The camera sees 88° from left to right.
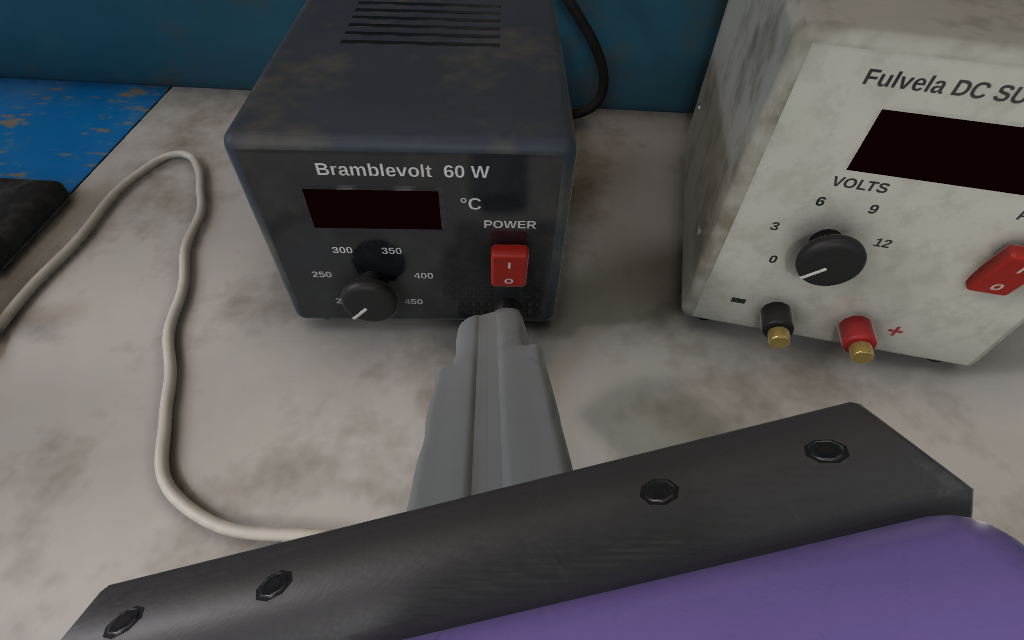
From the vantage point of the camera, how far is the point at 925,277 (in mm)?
199

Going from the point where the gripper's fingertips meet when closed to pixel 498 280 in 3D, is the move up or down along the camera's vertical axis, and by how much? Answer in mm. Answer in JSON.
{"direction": "up", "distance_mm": 24}

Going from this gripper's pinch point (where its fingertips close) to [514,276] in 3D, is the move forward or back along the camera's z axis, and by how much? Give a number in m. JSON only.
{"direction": "forward", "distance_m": 0.022}

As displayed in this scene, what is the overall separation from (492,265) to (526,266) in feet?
0.042

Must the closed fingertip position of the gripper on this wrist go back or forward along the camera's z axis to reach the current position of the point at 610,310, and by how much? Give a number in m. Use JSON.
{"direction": "forward", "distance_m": 0.066}

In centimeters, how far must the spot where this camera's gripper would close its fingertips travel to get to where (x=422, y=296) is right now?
5.3

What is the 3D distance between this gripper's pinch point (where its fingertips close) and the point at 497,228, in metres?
0.043

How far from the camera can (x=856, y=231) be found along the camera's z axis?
0.626ft

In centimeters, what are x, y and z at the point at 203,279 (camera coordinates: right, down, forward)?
(-14.8, -1.9, 25.7)

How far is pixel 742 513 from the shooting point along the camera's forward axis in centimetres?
6.0

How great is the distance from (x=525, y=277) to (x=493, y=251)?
1.9 cm

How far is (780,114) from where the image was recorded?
0.547 feet

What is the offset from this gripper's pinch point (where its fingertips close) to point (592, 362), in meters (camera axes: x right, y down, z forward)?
(0.040, 0.010, 0.046)

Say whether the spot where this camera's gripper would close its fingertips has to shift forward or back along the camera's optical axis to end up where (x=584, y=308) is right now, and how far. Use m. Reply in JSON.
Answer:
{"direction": "forward", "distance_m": 0.066}

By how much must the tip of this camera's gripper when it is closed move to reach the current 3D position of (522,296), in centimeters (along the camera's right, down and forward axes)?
(1.0, -1.8, 3.9)

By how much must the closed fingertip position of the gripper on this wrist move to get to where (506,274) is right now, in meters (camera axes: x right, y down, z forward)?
(0.003, -0.026, 0.021)

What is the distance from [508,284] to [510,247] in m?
0.020

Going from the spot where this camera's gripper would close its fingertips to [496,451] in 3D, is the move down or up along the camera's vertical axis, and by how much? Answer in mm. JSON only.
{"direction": "down", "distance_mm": 17}

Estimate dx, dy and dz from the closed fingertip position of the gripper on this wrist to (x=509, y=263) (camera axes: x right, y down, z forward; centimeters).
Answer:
(0.4, -2.9, 1.4)

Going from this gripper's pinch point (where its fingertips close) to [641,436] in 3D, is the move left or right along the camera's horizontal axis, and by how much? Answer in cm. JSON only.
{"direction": "right", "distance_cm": 5.6}
